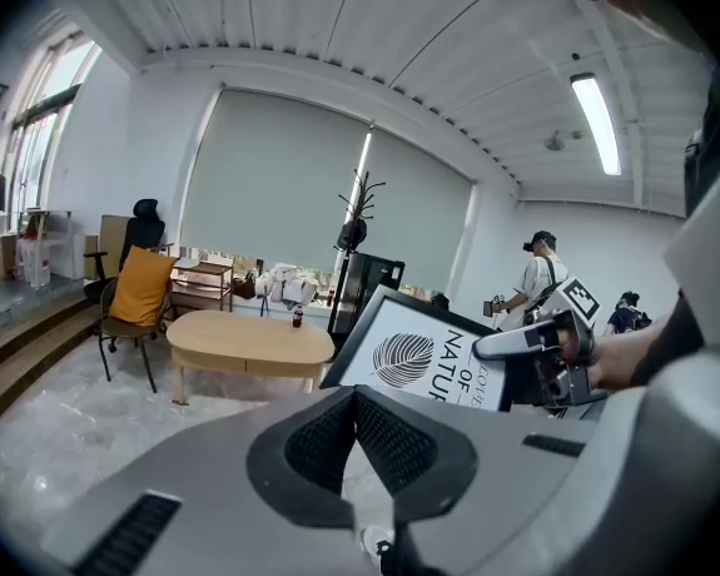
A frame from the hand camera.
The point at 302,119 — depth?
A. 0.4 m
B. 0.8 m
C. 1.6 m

C

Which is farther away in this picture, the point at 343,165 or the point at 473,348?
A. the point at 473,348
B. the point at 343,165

B

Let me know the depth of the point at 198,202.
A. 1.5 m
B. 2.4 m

A

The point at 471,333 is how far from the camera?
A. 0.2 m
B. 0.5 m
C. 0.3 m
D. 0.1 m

A

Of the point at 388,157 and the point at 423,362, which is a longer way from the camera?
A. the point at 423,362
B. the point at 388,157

B

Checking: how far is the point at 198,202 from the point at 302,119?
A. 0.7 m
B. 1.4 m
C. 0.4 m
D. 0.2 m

B

